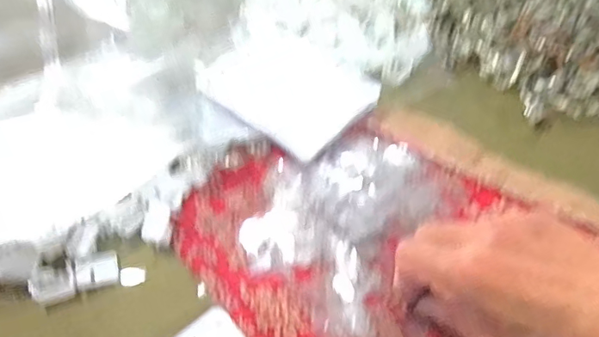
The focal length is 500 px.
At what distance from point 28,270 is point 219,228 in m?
0.13

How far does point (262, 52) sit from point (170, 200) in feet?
0.55

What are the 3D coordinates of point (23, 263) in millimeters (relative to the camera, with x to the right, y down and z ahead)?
(-188, 65, 341)

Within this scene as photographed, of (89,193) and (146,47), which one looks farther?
(146,47)

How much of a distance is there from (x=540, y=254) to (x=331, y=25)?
31.0 centimetres

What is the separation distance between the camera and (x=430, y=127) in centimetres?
39.4

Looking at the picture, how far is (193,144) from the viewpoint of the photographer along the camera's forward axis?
0.40 meters

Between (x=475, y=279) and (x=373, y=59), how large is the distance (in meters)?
0.26

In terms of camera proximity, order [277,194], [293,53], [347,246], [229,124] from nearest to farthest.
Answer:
[347,246] → [277,194] → [229,124] → [293,53]

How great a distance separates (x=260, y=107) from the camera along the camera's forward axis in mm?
420

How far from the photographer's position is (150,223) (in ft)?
1.18

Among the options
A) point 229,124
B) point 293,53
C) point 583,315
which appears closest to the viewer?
point 583,315

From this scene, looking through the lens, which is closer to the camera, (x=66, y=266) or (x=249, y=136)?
(x=66, y=266)

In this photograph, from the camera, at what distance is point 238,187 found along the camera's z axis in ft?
1.24

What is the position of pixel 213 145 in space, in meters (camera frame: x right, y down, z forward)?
(-0.068, -0.018, 0.395)

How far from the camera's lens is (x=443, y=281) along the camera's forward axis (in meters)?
0.25

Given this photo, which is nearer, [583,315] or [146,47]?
[583,315]

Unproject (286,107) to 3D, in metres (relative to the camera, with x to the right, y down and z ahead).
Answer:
(-0.011, -0.051, 0.418)

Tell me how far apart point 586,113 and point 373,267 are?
0.739 feet

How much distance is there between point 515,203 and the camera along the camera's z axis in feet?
1.13

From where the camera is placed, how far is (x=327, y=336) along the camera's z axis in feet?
0.97

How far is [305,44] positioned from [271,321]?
261 mm

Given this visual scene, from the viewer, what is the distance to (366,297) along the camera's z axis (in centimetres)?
31.2
